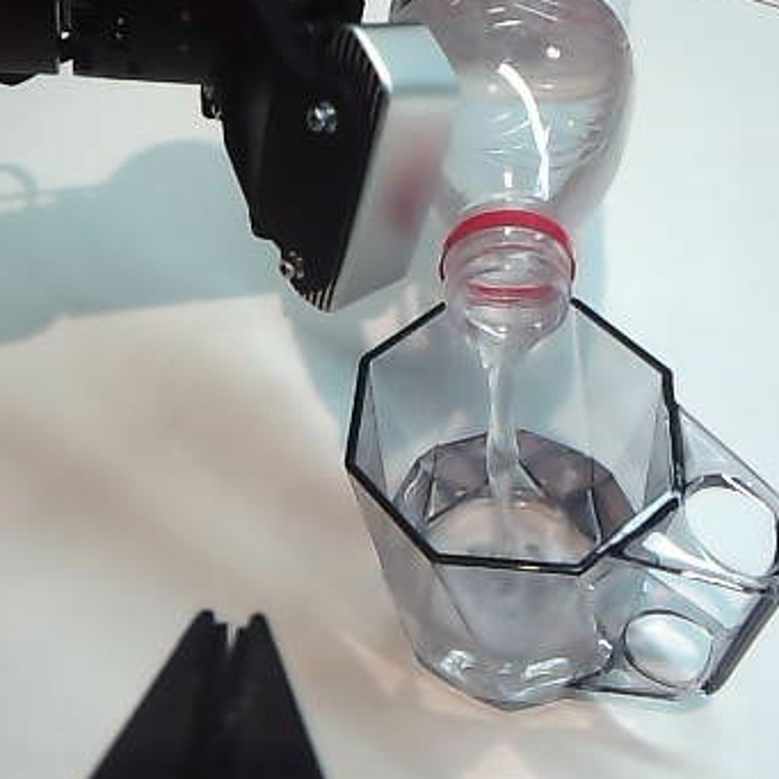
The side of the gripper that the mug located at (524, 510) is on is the right.
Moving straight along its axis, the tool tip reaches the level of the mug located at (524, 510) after 18.3 centimeters.
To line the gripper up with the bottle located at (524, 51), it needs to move 5.5 centimeters to the right.
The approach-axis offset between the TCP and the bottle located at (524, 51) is 20.2 centimeters.
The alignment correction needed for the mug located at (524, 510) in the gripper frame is 6.7 centimeters to the right and 16.5 centimeters down.
